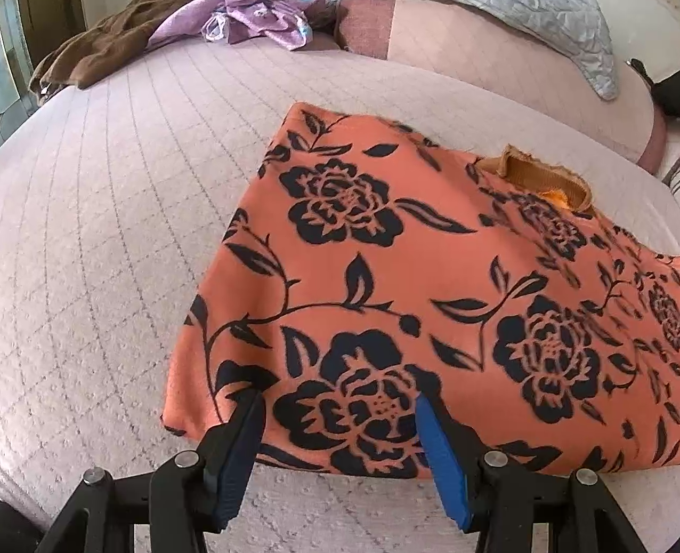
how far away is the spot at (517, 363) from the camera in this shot 14.5 cm
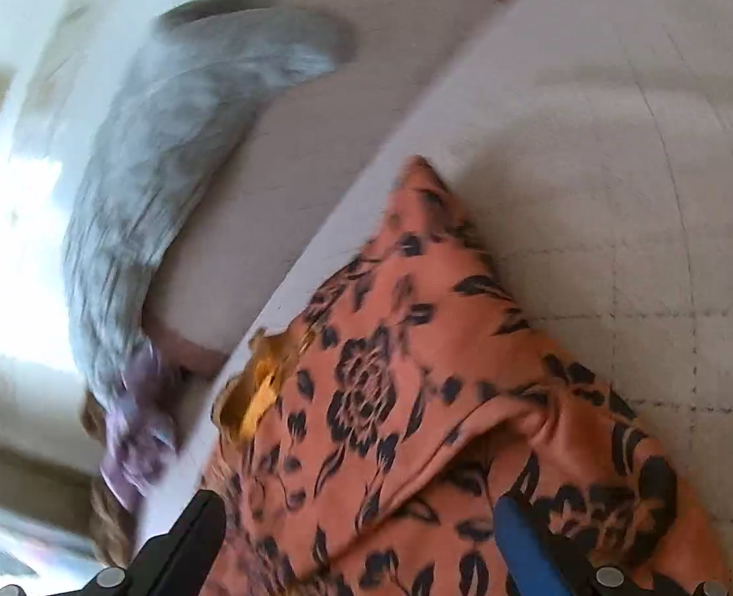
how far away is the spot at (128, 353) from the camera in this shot 53.2 cm
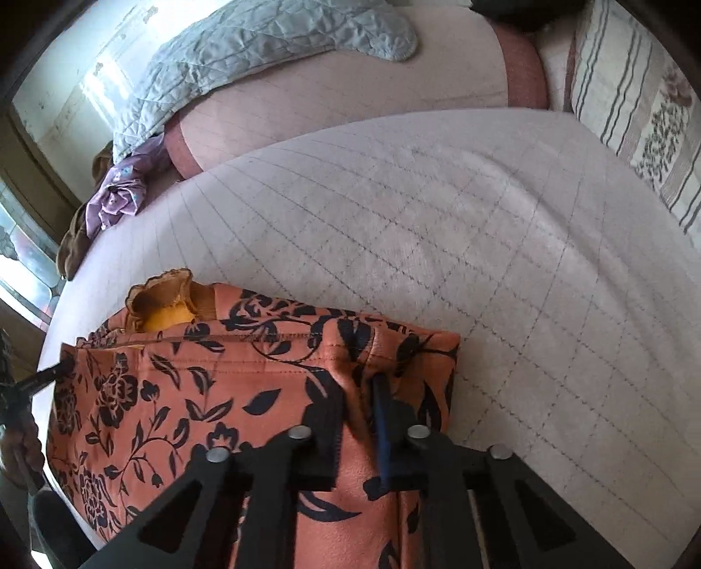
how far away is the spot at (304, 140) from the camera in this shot 35.0 cm
